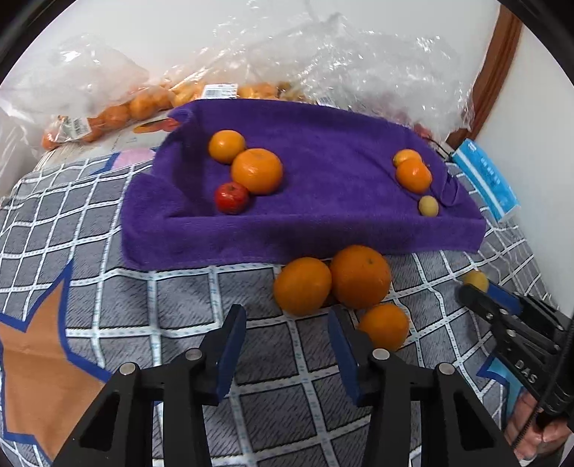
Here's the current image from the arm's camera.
Input: Tell me the distance from the camera to the surface at <170, 216>.
A. 0.12 m
B. 0.17 m
Output: A
Input: Which is closer to the camera if you compare the surface at <280, 173> and the surface at <145, 400>?
A. the surface at <145, 400>
B. the surface at <280, 173>
Output: A
Input: distance from camera to the surface at <339, 329>?
A. 0.09 m
B. 0.16 m
C. 0.05 m
D. 0.03 m
Output: A
Input: Distance of the surface at <336, 393> from the lens?
A. 0.07 m
B. 0.11 m
Output: B
